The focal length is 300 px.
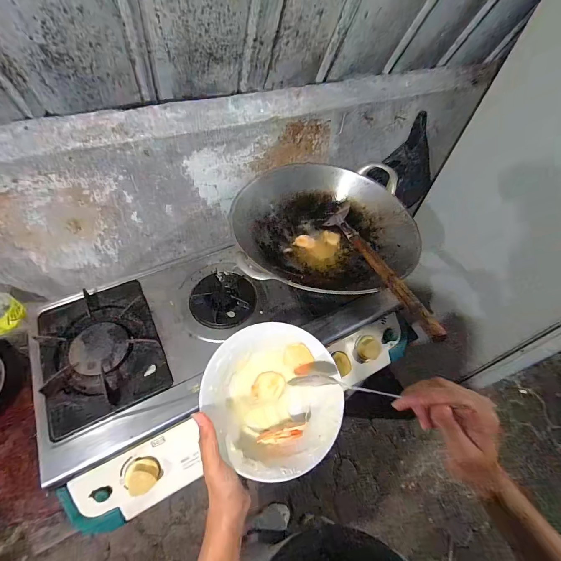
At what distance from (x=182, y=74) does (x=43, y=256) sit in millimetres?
459

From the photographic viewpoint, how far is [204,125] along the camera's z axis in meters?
0.560

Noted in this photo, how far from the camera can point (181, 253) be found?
0.773 metres

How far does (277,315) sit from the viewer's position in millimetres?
631

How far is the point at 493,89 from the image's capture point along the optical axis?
0.725 meters

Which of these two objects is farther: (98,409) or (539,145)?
(539,145)

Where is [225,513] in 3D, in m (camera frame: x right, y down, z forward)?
(-0.053, 0.224, 0.285)

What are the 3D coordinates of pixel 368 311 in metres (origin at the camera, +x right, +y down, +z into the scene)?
(0.193, 0.068, 0.653)

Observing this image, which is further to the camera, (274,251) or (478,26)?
(478,26)

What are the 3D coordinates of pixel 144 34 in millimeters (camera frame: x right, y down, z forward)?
(-219, -397, 478)

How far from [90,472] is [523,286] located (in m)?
1.080

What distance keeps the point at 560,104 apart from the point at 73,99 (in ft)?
3.046

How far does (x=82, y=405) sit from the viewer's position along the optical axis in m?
0.501

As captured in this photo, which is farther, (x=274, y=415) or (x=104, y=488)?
(x=104, y=488)

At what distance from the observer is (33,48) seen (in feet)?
1.407

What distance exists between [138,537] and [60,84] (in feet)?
4.780

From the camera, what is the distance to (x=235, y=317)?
2.017ft

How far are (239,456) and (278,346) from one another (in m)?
0.128

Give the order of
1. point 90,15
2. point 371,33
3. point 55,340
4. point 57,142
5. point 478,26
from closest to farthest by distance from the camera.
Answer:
point 90,15 → point 57,142 → point 55,340 → point 371,33 → point 478,26

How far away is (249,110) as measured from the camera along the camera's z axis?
1.950ft

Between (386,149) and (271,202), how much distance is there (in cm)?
40.3

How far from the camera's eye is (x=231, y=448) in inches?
12.33

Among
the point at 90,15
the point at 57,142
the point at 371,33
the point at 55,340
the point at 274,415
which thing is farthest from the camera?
the point at 371,33
